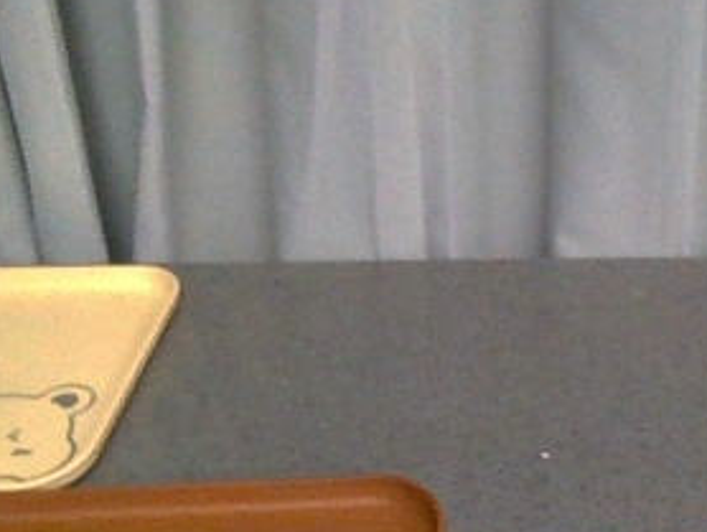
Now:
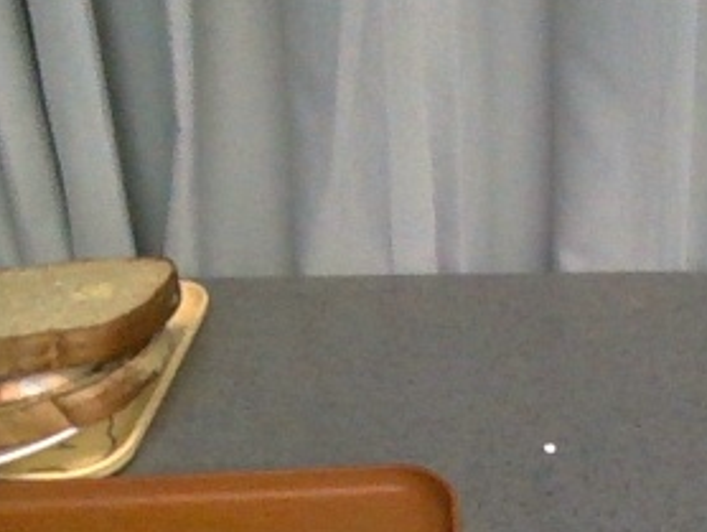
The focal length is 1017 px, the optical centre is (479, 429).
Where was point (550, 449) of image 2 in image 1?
[545, 456]
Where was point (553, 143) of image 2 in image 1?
[549, 121]
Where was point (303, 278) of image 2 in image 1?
[282, 264]
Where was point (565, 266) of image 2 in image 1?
[562, 250]
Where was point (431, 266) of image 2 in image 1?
[418, 248]
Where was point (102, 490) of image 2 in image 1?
[58, 502]
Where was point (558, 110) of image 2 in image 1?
[554, 85]
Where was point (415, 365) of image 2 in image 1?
[401, 361]
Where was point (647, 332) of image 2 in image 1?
[649, 324]
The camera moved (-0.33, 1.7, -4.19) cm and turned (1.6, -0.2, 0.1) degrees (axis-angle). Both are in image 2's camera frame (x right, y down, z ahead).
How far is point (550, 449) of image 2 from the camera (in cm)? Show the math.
Match in image 1: (545, 456)
Lens distortion: small
With the camera's turn undone = (545, 456) rotated by (-1.6, 0.2, -0.1) degrees = (549, 484)
Shift in y = 484 − 449 = 35 px
Pixels from centre = 484 − 429 = 55 px
Depth = (focal length × move down − pixels from centre × move ahead) ÷ shift = (1017 × 1.7 − 55 × (-4.19)) ÷ 35 = (1728.9 − (-230.45)) ÷ 35 = 1959.35 ÷ 35 = 56.0 cm
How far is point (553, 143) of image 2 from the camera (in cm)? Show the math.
Match in image 1: (549, 121)
Lens distortion: small
With the camera's turn undone = (549, 121) rotated by (-1.6, 0.2, -0.1) degrees = (551, 152)
Shift in y = 152 − 143 = 9 px, too small to triangulate
Estimated depth ≈ 68.6 cm
